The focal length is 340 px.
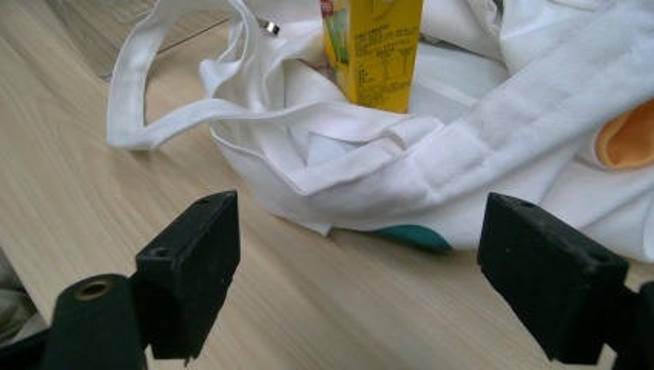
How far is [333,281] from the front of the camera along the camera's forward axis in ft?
0.58

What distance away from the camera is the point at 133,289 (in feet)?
0.21

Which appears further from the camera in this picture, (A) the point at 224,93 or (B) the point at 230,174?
(B) the point at 230,174

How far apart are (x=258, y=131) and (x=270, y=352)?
4.61 inches

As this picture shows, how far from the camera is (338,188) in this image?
5.90 inches

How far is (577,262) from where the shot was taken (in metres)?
0.06

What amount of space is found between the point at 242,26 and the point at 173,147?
0.10 meters

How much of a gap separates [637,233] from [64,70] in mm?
427

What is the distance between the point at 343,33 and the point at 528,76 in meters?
0.10

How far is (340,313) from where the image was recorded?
168mm

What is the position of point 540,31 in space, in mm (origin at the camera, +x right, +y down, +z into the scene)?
(144, -104, 223)

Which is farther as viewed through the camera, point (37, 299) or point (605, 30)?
point (37, 299)

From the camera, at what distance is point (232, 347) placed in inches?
6.32

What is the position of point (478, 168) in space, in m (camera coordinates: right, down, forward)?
(0.072, -0.008, 0.156)

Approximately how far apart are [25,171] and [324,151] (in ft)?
0.69

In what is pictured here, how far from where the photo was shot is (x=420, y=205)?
0.525 ft

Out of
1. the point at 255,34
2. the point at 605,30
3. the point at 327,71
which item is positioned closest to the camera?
the point at 605,30

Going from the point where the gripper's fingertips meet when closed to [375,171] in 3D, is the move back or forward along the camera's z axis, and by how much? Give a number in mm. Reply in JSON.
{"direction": "forward", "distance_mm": 40}

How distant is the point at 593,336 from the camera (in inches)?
2.60

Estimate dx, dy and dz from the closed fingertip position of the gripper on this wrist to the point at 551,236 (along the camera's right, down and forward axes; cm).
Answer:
(3.9, 0.3, -4.1)

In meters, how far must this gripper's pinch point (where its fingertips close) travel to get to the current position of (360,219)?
0.05

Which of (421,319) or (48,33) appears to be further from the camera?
(48,33)

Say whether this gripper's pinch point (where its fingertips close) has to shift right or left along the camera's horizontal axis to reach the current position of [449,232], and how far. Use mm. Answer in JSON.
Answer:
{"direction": "right", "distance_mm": 52}

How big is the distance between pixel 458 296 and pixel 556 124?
0.09 metres

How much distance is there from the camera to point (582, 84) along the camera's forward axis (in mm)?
150

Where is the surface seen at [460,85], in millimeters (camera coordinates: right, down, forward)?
(105, -78, 260)

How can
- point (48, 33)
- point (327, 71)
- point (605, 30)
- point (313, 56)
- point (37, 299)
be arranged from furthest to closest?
1. point (48, 33)
2. point (327, 71)
3. point (313, 56)
4. point (37, 299)
5. point (605, 30)
